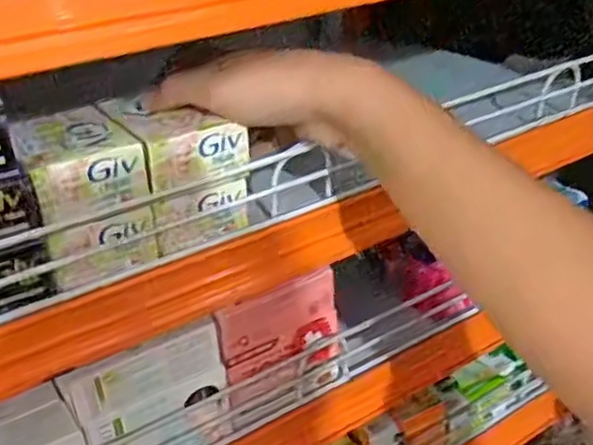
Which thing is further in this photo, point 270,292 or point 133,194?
point 270,292

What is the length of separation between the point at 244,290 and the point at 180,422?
0.09 m

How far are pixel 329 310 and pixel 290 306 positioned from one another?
0.110 ft

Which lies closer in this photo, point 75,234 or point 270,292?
point 75,234

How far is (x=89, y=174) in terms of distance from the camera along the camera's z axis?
1.093 ft

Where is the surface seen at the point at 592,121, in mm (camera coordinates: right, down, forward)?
(230, -78, 538)

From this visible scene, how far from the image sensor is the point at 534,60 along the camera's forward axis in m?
0.66

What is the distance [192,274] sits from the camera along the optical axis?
39.1 cm

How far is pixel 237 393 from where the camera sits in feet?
1.48

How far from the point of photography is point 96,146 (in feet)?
1.11

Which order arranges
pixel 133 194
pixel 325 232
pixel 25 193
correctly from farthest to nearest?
pixel 325 232 > pixel 133 194 > pixel 25 193

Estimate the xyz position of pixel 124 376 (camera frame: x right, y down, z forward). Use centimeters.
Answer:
(-9.9, 8.8, 39.0)

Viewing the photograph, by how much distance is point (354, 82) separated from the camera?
0.33 metres

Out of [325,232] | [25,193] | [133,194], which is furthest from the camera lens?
[325,232]

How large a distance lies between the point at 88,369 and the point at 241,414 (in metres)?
0.12

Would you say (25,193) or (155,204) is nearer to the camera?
(25,193)

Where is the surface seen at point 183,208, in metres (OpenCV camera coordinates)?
(-0.061, -0.008, 0.368)

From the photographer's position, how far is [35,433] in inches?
15.21

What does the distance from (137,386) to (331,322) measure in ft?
0.48

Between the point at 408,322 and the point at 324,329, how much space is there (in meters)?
0.08

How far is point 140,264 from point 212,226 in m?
0.05

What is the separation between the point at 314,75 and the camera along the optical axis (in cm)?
33.1

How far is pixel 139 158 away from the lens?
13.54 inches
